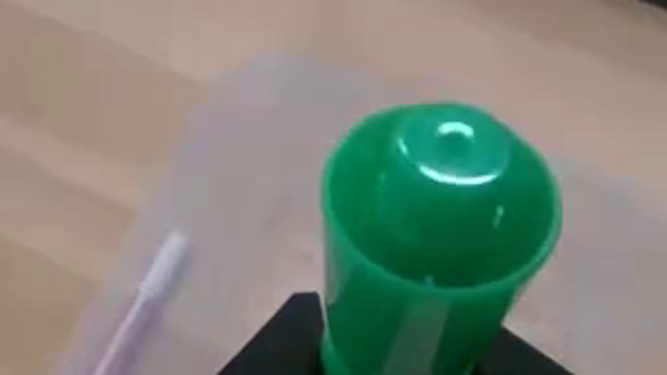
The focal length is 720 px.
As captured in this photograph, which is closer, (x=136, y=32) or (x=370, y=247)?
(x=370, y=247)

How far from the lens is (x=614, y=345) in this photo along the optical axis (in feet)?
0.855

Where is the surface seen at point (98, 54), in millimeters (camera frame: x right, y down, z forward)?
(-105, -59, 321)

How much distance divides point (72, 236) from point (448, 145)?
25.6 cm

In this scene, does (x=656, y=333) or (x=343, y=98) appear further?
(x=343, y=98)

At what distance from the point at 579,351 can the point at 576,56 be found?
4.69 inches

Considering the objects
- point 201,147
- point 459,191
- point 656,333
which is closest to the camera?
point 459,191

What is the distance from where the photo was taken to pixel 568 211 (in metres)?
0.278

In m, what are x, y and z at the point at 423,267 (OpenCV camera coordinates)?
(0.008, 0.008, 0.069)

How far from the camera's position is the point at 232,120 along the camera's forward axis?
0.304 metres

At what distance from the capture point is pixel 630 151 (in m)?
0.284

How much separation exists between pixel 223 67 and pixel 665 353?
0.207 metres

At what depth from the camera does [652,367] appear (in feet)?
0.844

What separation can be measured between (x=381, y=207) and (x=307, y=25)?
0.846ft

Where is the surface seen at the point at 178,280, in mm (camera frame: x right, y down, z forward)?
(-61, 37, 282)

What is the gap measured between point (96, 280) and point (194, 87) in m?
0.091

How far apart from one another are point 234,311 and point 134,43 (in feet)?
0.430

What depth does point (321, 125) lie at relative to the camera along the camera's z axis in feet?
0.983

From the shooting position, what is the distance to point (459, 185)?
66 mm

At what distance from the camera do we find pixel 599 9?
1.004 feet

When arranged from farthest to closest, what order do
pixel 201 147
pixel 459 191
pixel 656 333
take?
pixel 201 147
pixel 656 333
pixel 459 191

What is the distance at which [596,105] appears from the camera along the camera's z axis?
292 mm

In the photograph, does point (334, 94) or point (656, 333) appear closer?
point (656, 333)
